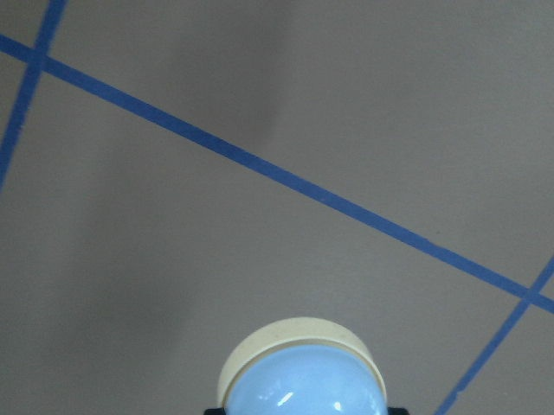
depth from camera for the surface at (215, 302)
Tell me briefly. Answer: About 31.1 cm from the camera.
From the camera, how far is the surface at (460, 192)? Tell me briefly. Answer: Roughly 29.4 cm.
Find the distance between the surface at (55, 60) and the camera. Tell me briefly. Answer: Close to 25.7 cm.
